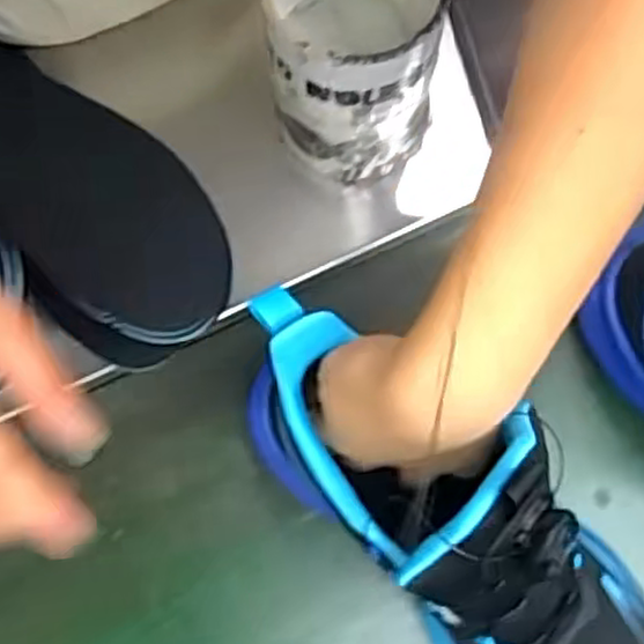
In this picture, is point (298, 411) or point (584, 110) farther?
point (298, 411)

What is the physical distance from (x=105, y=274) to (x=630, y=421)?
28.5 centimetres

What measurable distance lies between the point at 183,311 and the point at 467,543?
7.01 inches

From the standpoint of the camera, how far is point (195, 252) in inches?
15.75

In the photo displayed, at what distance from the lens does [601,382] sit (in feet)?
1.498

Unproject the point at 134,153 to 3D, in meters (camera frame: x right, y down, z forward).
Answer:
(-0.090, -0.081, 0.400)

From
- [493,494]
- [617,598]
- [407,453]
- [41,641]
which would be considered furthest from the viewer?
[41,641]

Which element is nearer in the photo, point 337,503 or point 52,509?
point 52,509

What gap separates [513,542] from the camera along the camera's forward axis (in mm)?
292

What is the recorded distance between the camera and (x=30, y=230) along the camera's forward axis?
388 mm

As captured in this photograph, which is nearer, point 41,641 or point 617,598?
point 617,598

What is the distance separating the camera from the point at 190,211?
40.2 centimetres

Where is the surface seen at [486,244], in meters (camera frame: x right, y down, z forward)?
(0.052, -0.025, 0.264)

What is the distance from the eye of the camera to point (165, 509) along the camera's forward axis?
0.439 m

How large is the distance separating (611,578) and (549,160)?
21.7 centimetres

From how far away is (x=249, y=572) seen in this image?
0.434 m

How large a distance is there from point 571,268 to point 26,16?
0.307 m

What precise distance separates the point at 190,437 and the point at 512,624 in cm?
19.1

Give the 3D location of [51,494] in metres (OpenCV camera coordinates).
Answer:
(-0.096, 0.061, 0.295)

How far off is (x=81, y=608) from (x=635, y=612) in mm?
270

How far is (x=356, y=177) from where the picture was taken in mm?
448

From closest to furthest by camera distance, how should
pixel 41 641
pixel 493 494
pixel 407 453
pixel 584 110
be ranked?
pixel 584 110
pixel 493 494
pixel 407 453
pixel 41 641

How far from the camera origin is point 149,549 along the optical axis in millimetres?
435
